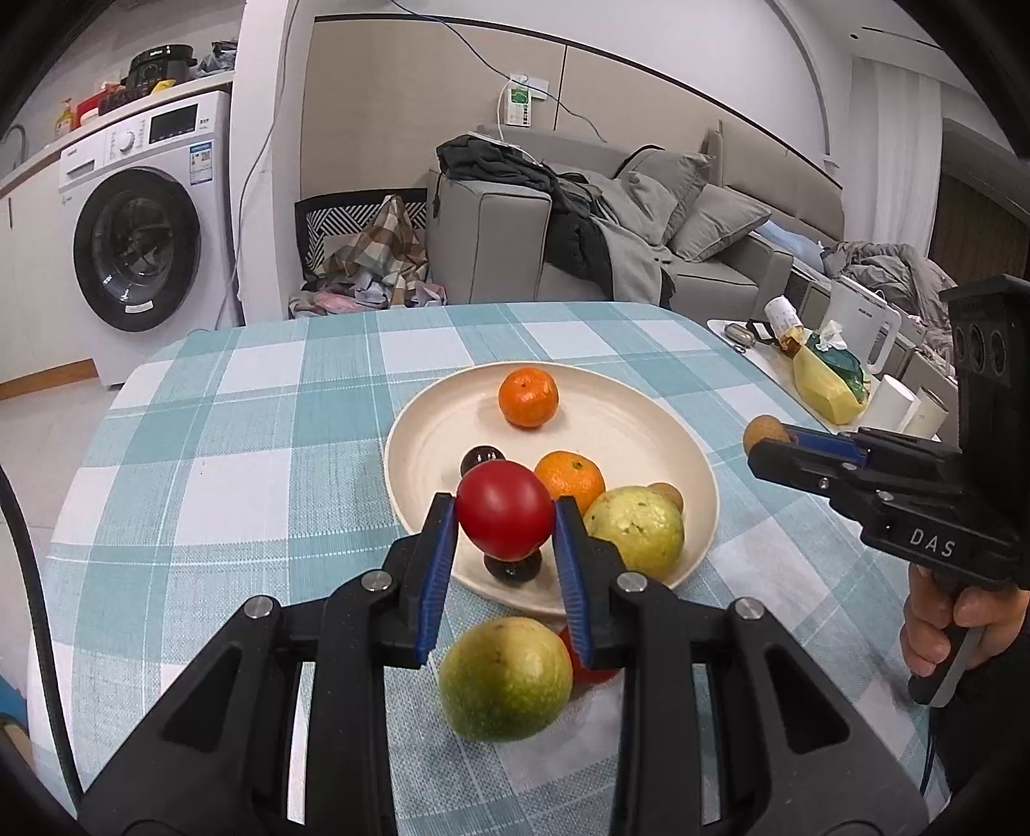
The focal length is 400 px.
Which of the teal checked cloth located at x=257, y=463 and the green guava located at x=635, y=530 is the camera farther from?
The teal checked cloth.
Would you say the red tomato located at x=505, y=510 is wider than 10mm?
Yes.
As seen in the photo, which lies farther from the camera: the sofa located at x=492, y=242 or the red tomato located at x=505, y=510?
The sofa.
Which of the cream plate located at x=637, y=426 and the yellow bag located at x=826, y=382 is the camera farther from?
The yellow bag.
